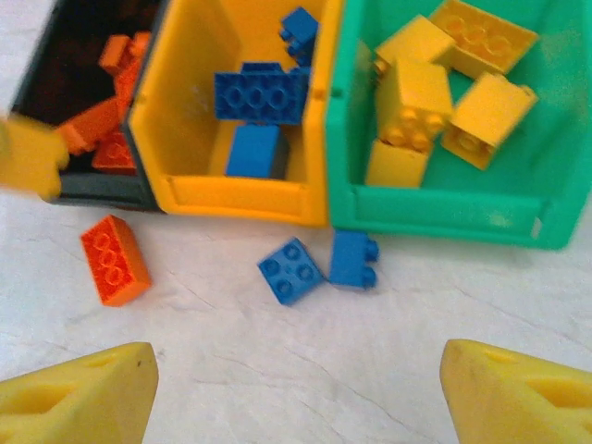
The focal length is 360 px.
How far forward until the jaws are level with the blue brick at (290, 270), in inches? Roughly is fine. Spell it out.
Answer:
five inches
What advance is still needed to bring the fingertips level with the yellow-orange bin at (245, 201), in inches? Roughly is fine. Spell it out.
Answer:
six inches
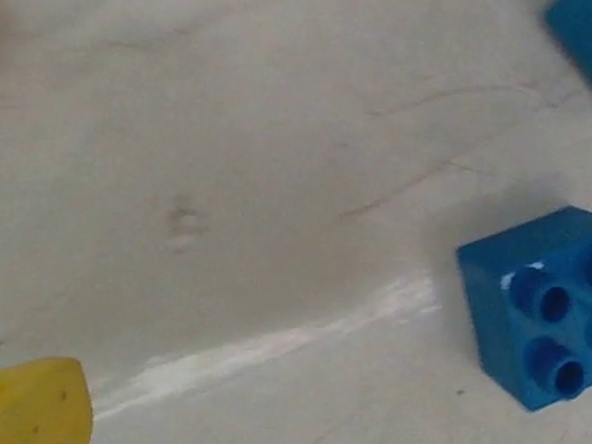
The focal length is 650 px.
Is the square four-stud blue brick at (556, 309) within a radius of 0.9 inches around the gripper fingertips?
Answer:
no
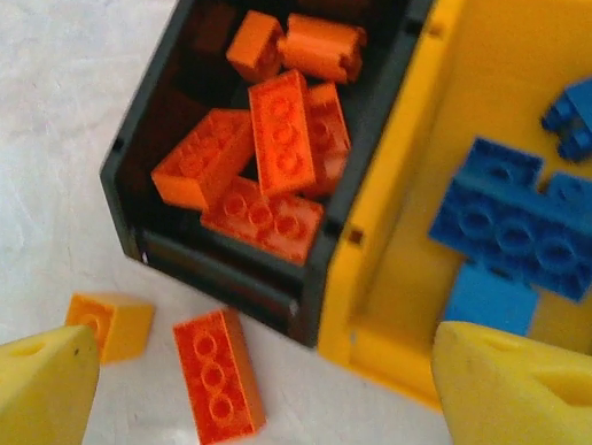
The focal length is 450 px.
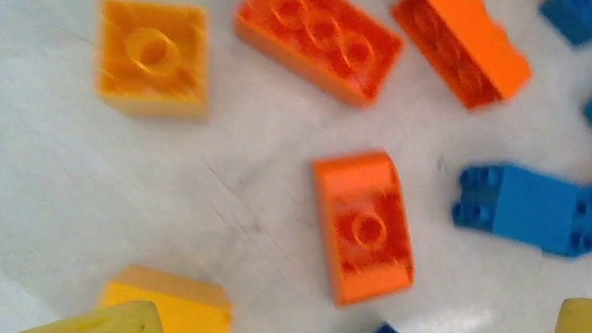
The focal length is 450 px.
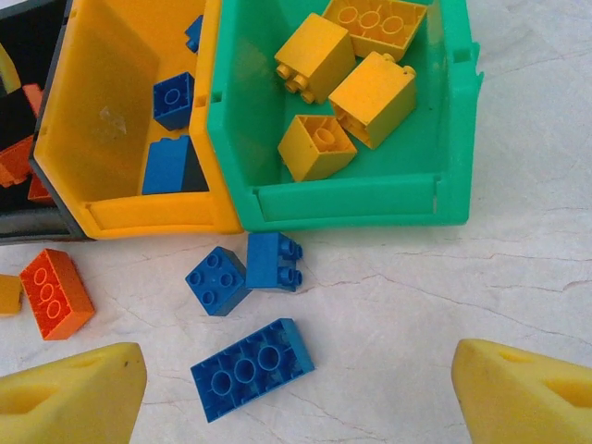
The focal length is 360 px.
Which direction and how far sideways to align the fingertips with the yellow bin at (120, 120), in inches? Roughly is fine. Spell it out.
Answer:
five inches left
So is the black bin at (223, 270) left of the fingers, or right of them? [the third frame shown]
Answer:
left
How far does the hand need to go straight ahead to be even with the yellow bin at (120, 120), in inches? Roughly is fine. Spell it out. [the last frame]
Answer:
eight inches
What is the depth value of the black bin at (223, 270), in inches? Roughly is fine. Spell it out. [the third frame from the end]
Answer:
nine inches
